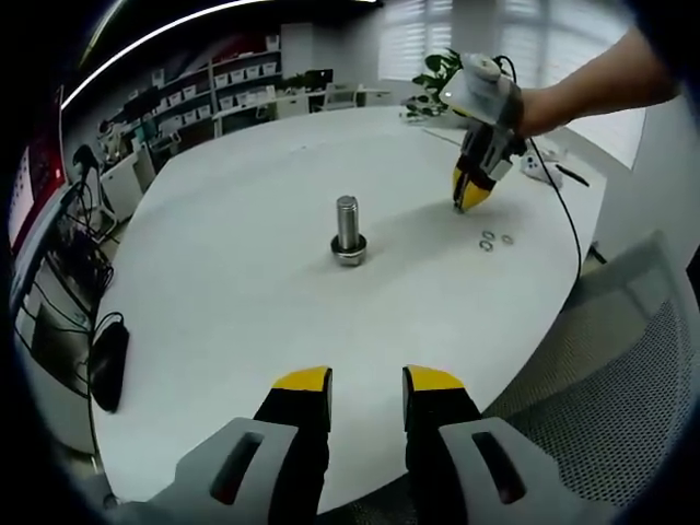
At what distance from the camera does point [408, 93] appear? 303.1 centimetres
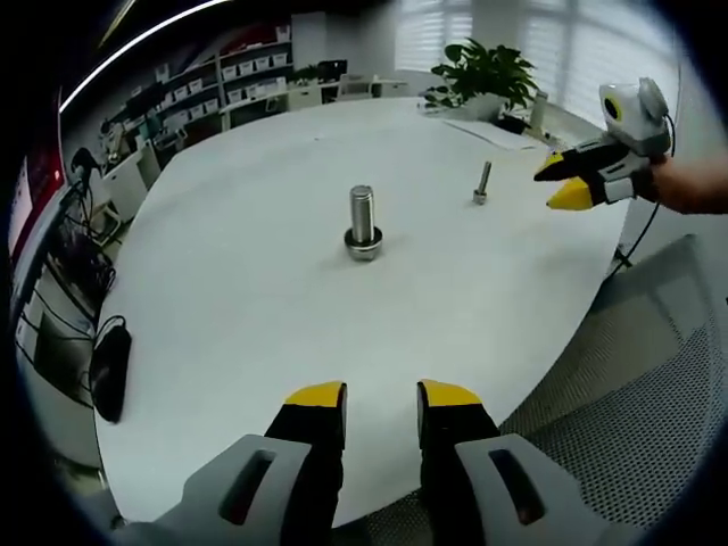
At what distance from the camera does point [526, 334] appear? 17.5 centimetres
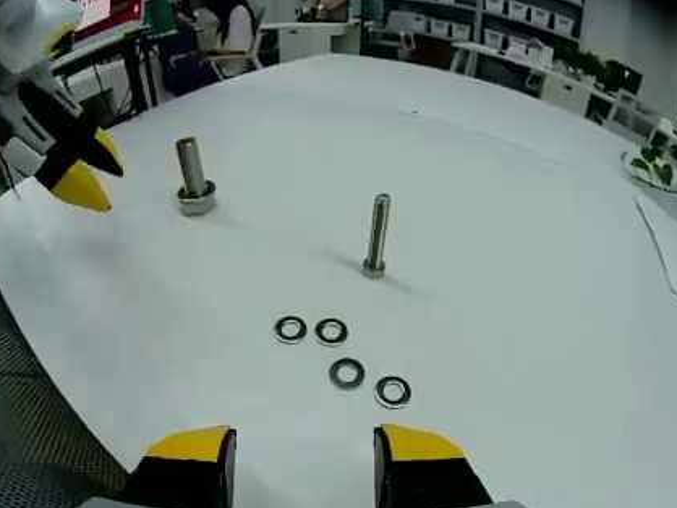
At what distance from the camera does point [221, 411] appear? 15.6 centimetres
